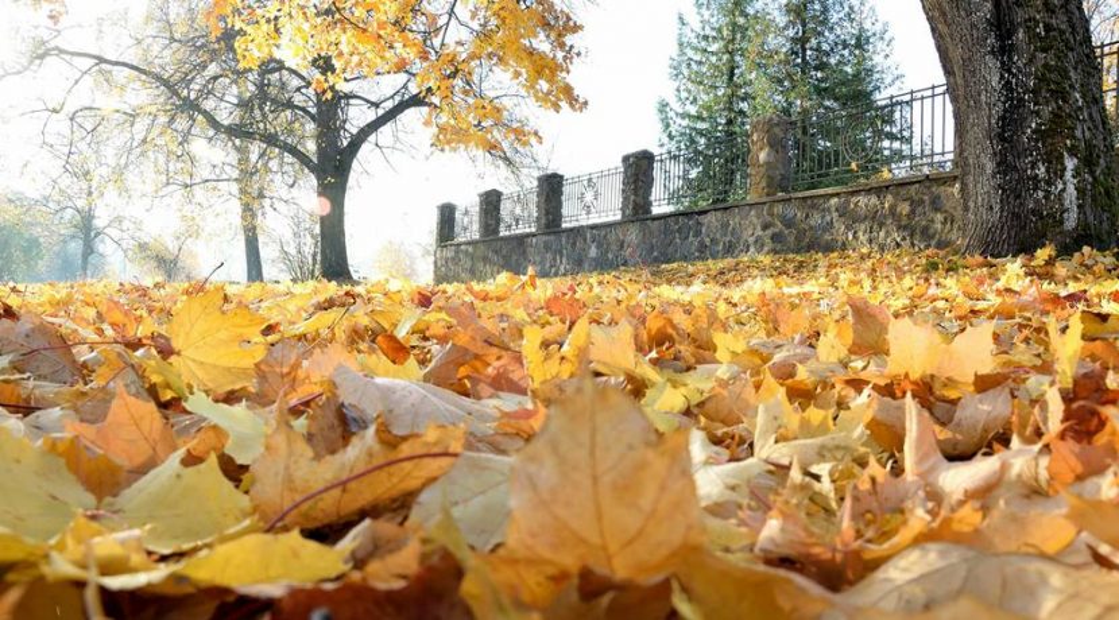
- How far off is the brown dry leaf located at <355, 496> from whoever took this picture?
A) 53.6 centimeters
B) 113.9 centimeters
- A)
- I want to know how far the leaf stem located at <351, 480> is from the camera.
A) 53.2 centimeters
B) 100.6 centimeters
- A)
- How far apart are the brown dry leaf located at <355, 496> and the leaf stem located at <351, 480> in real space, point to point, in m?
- 0.009 meters
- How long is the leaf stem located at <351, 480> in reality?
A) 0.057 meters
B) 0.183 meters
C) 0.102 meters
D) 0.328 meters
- C)
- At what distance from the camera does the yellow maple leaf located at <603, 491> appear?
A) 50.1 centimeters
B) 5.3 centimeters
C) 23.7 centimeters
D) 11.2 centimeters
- A)
